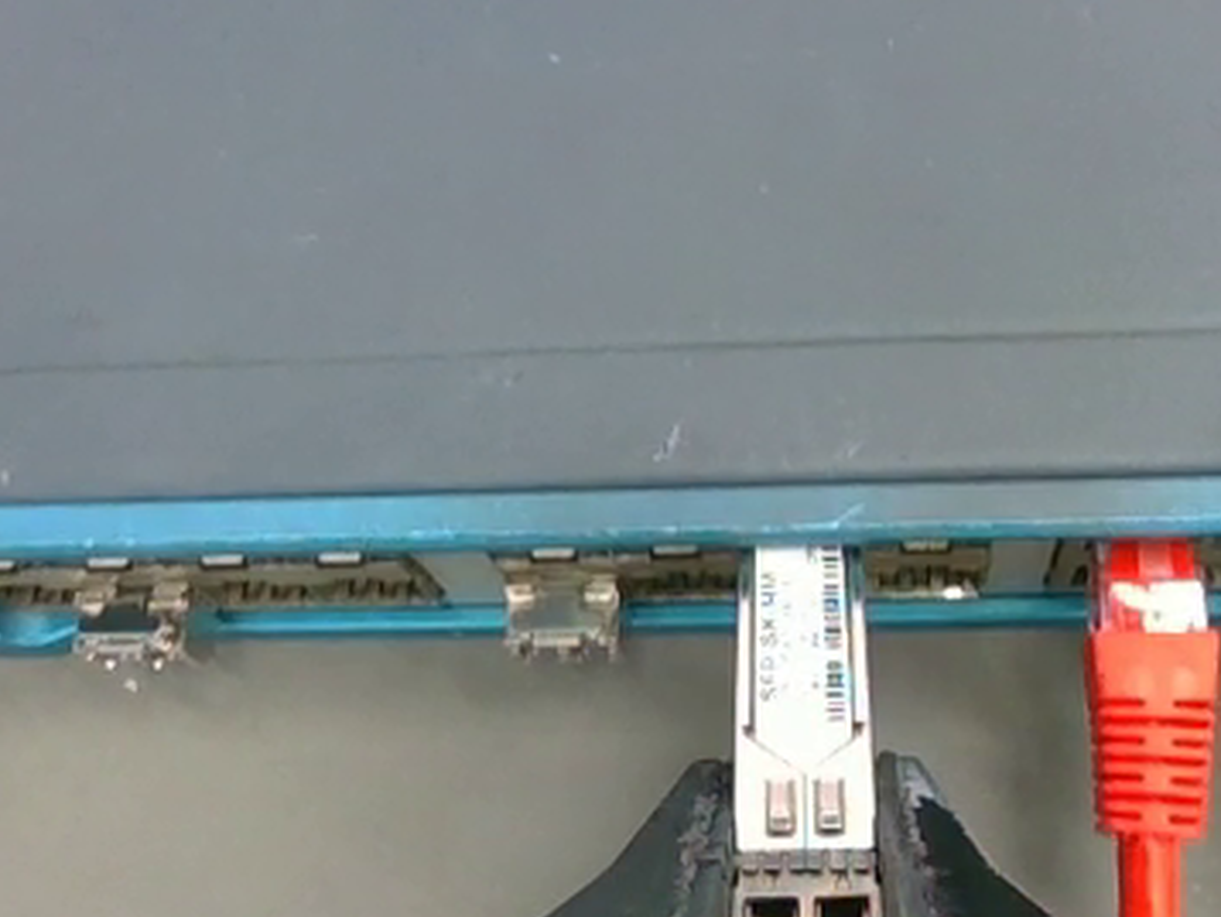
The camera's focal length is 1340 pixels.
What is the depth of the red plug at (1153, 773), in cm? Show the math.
Real size ~ 1.2 cm
Edges: (1096, 773), (1212, 773)
Apparent size = 1212 - 1096 = 116 px
Distance from the camera = focal length * real size / apparent size = 1340 * 1.2 / 116 = 13.9 cm
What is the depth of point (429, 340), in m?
0.147
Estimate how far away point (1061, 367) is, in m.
0.141
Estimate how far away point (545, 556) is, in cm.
15.4
